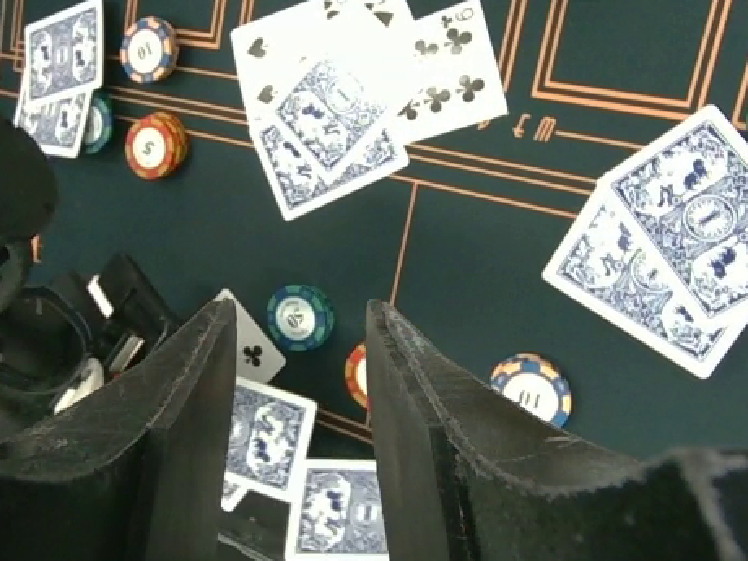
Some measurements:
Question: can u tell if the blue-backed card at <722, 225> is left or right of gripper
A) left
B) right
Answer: B

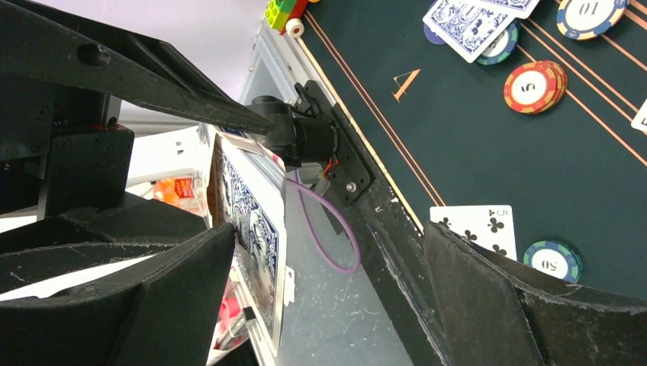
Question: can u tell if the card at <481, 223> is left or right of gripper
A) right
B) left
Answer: A

